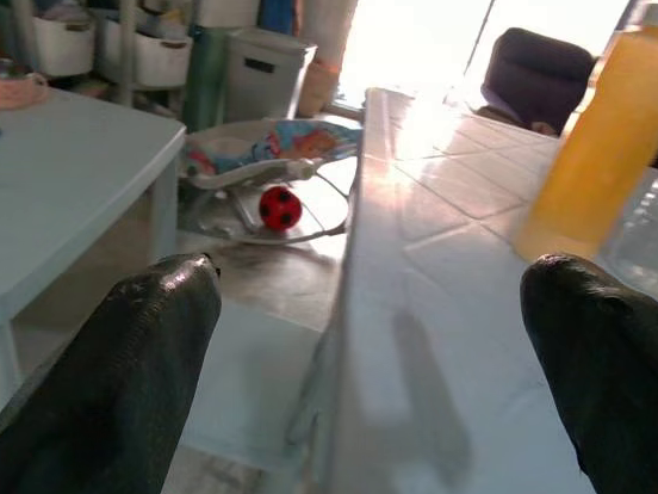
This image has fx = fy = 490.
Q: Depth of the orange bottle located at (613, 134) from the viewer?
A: About 28.5 centimetres.
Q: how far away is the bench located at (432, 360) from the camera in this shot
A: About 21.8 centimetres.
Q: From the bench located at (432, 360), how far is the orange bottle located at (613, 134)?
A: About 18.5 centimetres.
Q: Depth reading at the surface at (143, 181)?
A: About 90.8 centimetres.
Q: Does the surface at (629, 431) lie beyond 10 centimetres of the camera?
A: No.
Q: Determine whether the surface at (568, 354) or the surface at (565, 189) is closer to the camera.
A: The surface at (568, 354).
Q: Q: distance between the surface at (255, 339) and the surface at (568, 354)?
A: About 83.3 centimetres.
